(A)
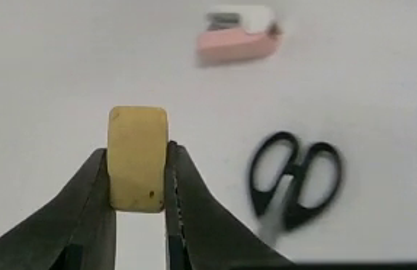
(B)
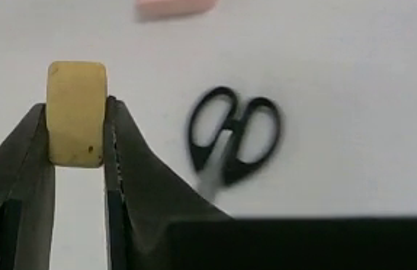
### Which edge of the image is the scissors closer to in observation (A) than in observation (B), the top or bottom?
Bottom.

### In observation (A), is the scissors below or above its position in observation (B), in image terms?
Below.

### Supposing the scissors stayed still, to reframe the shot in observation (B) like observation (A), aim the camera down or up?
Up.

